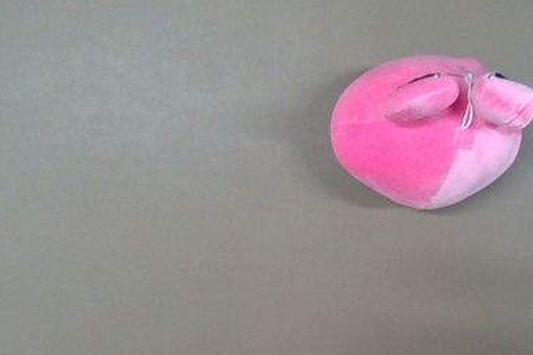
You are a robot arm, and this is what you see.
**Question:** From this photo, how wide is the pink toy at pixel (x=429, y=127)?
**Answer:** Approximately 0.175 metres

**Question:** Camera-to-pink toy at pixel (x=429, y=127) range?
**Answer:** Approximately 0.460 metres

